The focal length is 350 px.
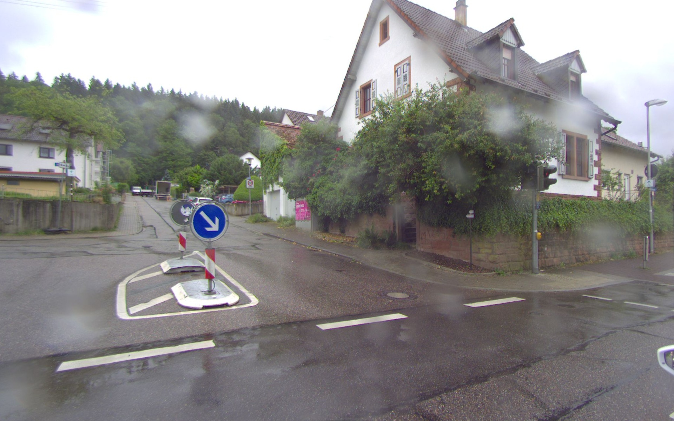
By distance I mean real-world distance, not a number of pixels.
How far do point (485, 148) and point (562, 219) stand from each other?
201 inches

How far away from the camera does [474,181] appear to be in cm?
885

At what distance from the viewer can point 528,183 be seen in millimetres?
9703

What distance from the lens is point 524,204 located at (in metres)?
10.7

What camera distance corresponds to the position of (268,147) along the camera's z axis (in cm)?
2423

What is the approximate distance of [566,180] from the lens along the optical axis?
15873 mm

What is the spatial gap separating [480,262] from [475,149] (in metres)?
3.22

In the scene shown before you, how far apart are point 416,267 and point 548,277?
3.37 meters

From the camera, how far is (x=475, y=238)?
10.1 metres

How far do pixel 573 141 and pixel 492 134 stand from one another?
1052 cm

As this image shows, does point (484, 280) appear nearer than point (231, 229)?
No

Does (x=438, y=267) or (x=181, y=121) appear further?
(x=438, y=267)

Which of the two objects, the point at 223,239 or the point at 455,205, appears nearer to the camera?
the point at 223,239

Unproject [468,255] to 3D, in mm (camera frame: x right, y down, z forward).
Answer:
(3784, 1217, 10187)

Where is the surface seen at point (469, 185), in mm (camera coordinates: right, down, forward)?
(3360, -687, 8939)

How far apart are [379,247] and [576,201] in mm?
7399

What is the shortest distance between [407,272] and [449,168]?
2809 mm

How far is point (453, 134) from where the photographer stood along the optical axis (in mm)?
9468

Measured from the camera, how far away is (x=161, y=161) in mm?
5614

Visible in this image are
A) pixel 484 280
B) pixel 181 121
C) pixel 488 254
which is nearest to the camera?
pixel 181 121

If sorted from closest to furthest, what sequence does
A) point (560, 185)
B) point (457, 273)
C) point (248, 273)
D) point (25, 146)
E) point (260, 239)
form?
point (260, 239) → point (457, 273) → point (560, 185) → point (248, 273) → point (25, 146)

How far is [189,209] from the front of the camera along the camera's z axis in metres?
5.79

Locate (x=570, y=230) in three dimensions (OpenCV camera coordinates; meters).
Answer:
(7.95, 0.58, 11.91)
